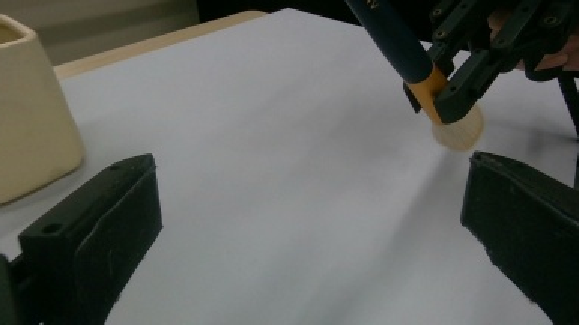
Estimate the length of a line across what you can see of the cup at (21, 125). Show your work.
Physical size ~ 12.1 cm
Opposite edges: (21, 24), (21, 196)
Size in pixels = 196 - 24 = 172 px
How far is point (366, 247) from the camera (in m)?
0.216
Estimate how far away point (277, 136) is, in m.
0.313
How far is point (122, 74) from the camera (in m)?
0.409
